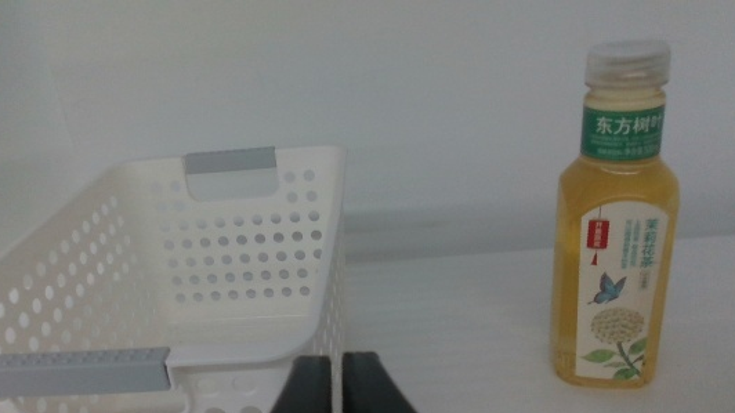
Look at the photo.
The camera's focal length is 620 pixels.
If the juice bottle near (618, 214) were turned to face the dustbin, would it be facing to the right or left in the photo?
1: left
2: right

1

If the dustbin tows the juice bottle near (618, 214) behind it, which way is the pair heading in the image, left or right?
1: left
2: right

1

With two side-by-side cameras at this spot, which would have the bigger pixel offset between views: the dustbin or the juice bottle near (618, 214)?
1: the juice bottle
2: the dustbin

1

